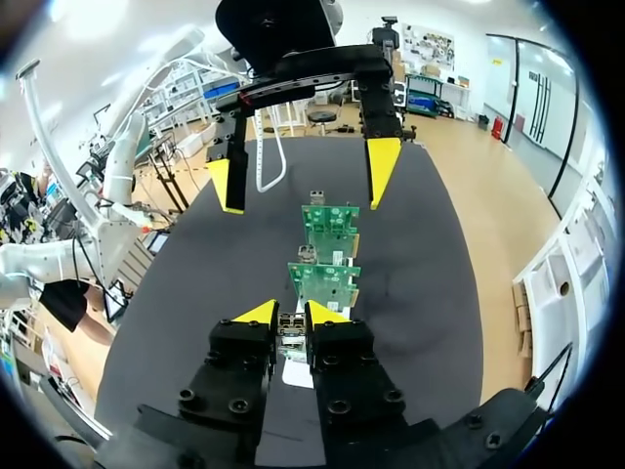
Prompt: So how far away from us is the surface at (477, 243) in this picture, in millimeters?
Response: 1070 mm from the camera.

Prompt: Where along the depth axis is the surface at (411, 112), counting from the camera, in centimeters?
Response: The surface at (411, 112) sits about 279 cm away.

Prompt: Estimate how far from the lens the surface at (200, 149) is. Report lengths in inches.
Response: It's about 111 in away.

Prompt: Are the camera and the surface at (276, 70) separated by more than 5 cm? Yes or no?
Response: Yes

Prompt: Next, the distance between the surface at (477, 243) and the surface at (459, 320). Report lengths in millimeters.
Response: Roughly 1318 mm.

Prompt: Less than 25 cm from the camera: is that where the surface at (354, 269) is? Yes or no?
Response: Yes

